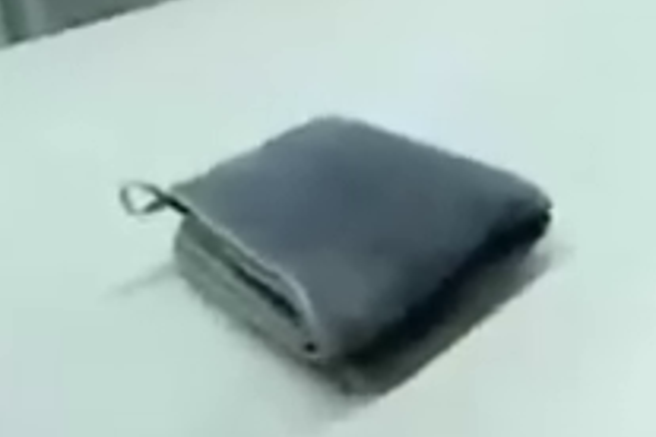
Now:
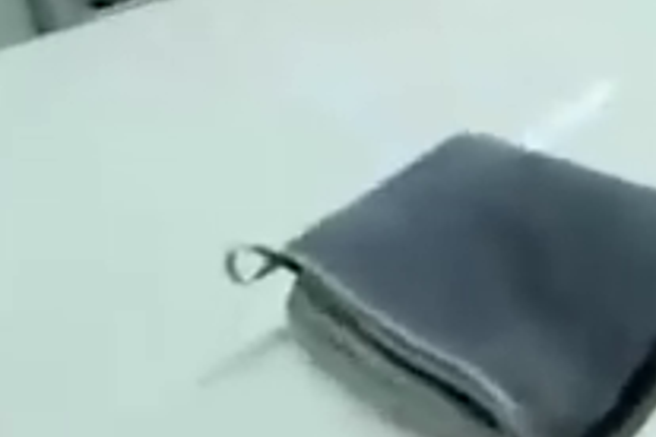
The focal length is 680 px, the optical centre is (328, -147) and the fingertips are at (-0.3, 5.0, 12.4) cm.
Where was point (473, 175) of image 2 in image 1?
[332, 140]
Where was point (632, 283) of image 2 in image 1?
[436, 225]
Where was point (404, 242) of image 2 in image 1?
[265, 185]
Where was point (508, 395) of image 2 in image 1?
[308, 296]
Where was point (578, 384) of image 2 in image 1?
[372, 297]
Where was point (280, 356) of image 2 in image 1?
[169, 285]
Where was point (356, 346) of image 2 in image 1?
[217, 267]
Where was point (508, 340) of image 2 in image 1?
[323, 258]
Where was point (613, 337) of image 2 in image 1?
[412, 266]
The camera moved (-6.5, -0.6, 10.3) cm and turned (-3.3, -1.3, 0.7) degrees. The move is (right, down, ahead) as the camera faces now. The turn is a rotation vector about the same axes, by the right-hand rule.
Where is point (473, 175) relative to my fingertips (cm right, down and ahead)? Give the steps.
Same point in image 1: (332, 140)
Lens distortion: too large to triangulate
Depth by eye ≈ 34.1 cm
Right of the camera ≈ 8.1 cm
Down from the camera ≈ 17.9 cm
Offset = (right, down, depth) − fingertips = (8.1, 17.9, 34.1) − (-0.3, 5.0, 12.4) = (8.4, 12.9, 21.7) cm
Between the fingers? no
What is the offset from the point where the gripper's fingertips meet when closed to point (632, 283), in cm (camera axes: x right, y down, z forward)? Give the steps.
Same point in image 1: (436, 225)
Lens distortion: too large to triangulate
Depth by eye ≈ 22.7 cm
Right of the camera ≈ 13.1 cm
Down from the camera ≈ 18.5 cm
Offset = (right, down, depth) − fingertips = (13.1, 18.5, 22.7) − (-0.3, 5.0, 12.4) = (13.4, 13.5, 10.3) cm
Between the fingers? no
